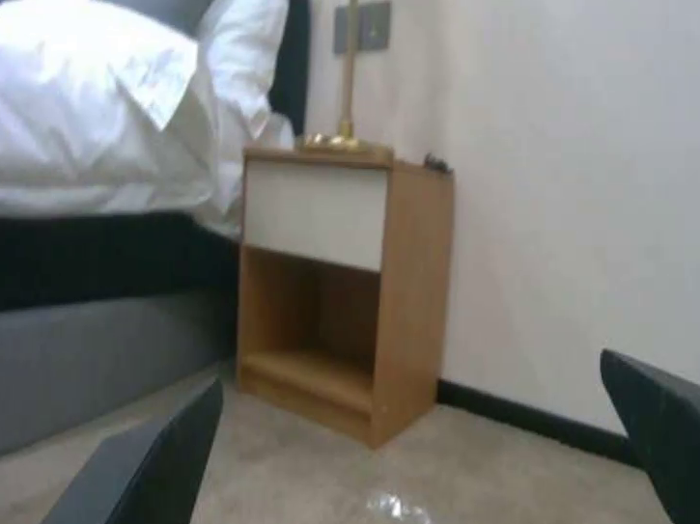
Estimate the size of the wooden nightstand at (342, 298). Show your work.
Physical size ~ 49.9 cm
Opposite edges: (239, 293), (446, 305)
Apparent size = sqrt((446 - 239)**2 + (305 - 293)**2) = 207 px
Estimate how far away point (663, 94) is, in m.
0.935
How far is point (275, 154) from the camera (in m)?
1.009
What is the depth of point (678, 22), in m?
0.913
